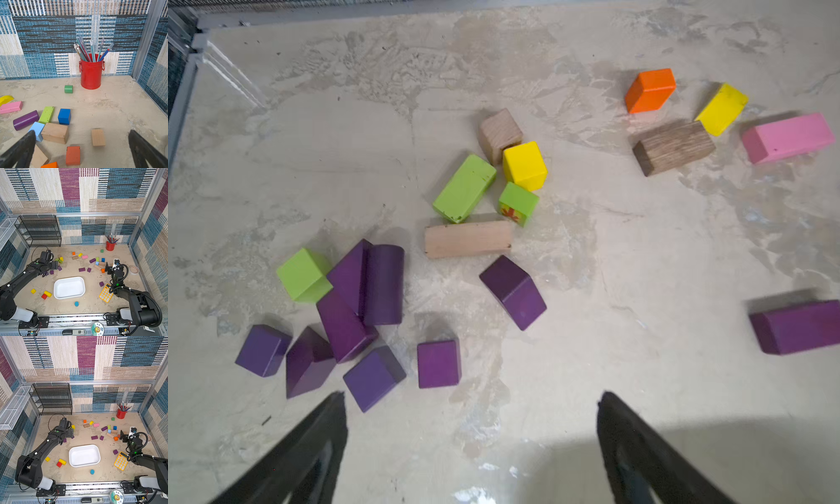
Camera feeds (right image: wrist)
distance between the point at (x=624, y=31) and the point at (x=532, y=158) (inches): 8
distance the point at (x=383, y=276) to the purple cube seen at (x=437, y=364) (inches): 3
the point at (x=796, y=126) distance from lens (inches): 11
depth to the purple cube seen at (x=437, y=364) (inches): 8
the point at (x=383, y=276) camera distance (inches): 8
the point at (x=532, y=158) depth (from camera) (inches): 9
